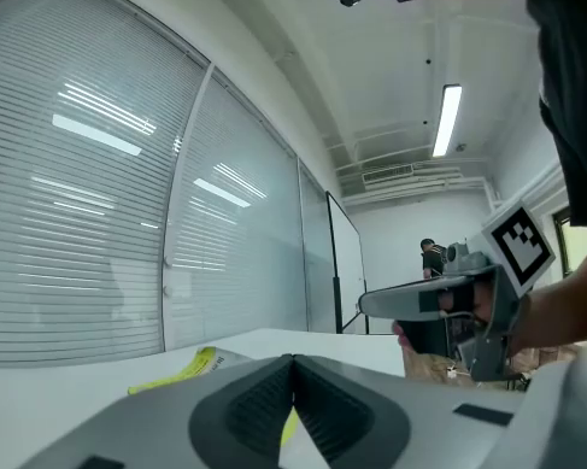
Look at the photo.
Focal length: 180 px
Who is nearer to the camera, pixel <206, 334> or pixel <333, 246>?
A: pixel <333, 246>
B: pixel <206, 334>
B: pixel <206, 334>
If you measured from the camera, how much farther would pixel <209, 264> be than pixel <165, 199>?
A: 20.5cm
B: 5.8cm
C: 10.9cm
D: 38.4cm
C: 10.9cm
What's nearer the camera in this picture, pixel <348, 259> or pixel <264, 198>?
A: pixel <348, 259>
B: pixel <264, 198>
B: pixel <264, 198>
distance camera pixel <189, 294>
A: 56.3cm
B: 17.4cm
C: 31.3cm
A: 56.3cm
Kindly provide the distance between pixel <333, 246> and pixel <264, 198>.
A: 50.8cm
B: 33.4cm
A: 50.8cm
